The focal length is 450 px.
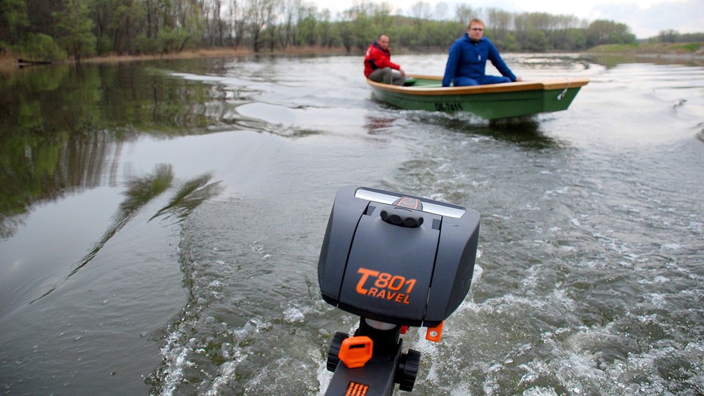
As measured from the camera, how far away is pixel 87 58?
3334 cm

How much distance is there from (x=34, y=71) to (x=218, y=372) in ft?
75.3

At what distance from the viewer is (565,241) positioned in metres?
3.33

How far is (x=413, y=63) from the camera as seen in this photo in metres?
31.7

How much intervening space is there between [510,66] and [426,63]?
899 centimetres

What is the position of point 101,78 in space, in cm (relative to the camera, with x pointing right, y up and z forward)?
(-883, 420, 1590)

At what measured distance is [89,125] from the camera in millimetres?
7012

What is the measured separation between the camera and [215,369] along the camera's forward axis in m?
1.96

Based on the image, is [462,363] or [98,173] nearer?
[462,363]

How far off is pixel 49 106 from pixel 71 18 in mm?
28550

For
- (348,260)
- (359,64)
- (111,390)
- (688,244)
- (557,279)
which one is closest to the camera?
(348,260)

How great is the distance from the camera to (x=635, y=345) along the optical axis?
214cm

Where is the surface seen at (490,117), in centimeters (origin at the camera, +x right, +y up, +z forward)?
(236, 136, 768)

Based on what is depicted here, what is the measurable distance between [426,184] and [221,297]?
2635mm

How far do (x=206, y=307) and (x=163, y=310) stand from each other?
0.22 m

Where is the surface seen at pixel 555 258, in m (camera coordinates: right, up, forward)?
(1.38, -0.41, 3.06)

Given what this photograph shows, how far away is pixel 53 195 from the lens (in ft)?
13.2

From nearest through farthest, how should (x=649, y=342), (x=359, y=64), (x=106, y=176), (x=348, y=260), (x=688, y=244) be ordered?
(x=348, y=260)
(x=649, y=342)
(x=688, y=244)
(x=106, y=176)
(x=359, y=64)

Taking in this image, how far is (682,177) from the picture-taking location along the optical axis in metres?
4.88

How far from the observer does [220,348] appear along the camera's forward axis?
6.84 ft

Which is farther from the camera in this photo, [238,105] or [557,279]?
[238,105]

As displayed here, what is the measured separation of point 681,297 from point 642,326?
480 mm

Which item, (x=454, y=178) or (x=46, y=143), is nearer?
(x=454, y=178)
